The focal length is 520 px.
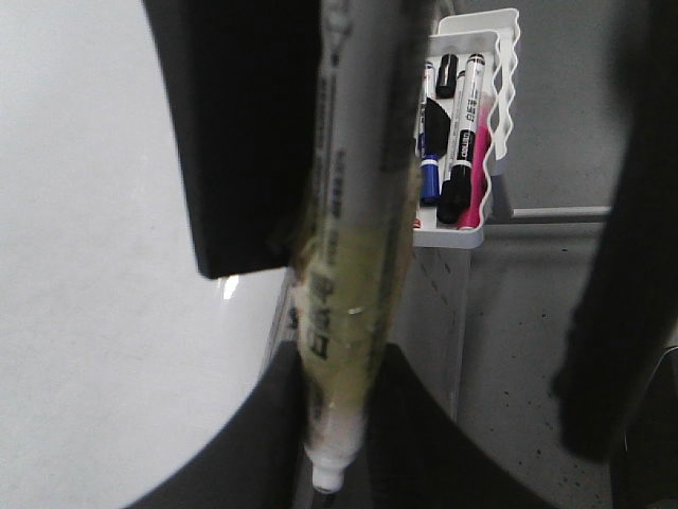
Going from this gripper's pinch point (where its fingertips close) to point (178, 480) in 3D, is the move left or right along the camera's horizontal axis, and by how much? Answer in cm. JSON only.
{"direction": "left", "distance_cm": 2.0}

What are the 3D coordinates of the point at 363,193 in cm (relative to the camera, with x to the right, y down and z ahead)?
(0.4, -0.6, 7.9)

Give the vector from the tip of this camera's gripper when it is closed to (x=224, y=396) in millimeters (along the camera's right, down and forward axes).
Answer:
(-44, 29, 83)

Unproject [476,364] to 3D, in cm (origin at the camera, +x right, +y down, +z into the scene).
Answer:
(27.5, 26.4, 105.8)

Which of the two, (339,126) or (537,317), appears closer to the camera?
(339,126)

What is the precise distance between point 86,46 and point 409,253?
0.614ft

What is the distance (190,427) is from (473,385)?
3.083 ft

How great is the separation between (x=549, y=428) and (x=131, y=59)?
965 millimetres

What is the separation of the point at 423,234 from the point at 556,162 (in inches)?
35.18

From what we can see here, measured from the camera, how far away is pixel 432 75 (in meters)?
0.47

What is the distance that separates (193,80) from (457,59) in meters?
0.44

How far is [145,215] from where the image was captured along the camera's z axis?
208 mm

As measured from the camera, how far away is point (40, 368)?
180mm

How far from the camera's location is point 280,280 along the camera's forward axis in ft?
0.72

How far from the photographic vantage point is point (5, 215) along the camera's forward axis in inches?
7.46

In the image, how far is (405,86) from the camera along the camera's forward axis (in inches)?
2.84

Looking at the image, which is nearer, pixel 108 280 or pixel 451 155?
pixel 108 280

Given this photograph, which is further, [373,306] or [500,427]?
[500,427]

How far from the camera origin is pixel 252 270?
0.327 ft

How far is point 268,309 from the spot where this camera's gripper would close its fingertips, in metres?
0.10

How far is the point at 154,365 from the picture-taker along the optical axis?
19.4 cm

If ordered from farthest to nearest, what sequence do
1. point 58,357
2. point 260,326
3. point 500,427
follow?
point 500,427 → point 260,326 → point 58,357

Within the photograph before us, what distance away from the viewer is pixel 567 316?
39.90 inches

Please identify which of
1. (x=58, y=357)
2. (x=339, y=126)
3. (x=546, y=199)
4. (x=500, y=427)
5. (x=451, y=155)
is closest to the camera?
(x=339, y=126)

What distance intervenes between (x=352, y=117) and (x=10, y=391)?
166 millimetres

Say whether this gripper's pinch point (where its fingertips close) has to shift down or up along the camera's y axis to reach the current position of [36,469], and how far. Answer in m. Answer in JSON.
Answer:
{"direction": "down", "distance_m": 0.044}

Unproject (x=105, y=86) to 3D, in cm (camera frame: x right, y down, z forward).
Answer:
(-9.6, -6.0, 21.7)
